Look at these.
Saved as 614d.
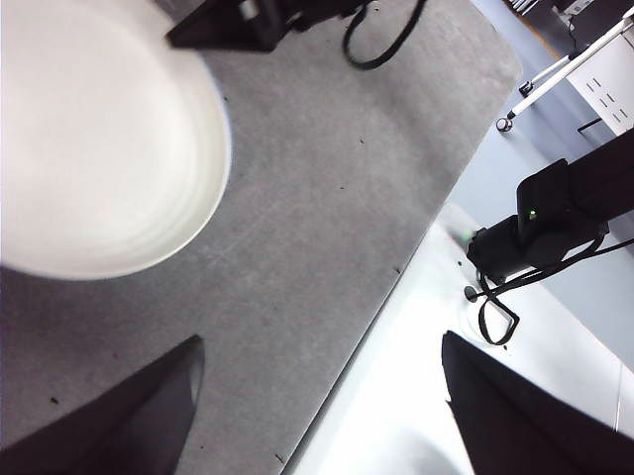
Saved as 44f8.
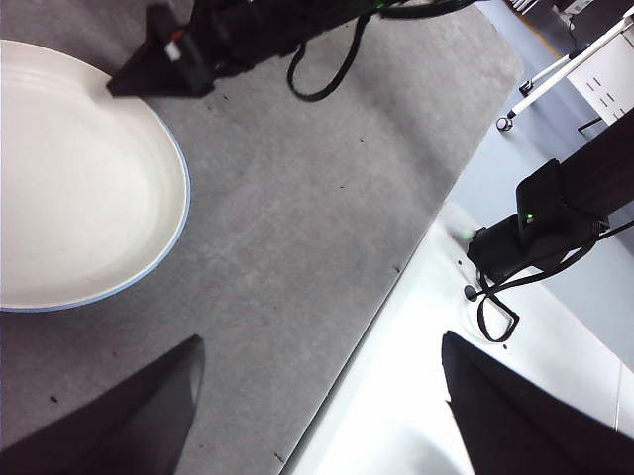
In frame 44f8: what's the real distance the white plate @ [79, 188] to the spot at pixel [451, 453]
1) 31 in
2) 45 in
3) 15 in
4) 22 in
3
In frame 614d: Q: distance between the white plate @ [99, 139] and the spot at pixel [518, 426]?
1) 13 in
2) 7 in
1
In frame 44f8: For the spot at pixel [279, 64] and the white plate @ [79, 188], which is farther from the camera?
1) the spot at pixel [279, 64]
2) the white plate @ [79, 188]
1
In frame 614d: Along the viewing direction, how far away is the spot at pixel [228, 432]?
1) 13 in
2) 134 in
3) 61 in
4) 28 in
1
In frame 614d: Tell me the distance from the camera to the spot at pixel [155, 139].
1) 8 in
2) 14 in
2
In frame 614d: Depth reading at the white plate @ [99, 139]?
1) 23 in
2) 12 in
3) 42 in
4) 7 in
2
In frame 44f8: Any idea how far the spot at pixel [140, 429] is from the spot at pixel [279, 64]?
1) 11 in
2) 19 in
2
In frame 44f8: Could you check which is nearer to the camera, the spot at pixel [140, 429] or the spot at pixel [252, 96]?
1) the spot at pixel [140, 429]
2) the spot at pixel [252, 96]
1
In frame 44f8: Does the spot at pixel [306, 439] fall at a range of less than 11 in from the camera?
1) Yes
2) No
2
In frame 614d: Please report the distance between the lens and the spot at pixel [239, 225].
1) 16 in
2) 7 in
1
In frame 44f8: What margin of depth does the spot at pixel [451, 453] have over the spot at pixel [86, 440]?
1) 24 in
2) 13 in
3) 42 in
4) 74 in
2
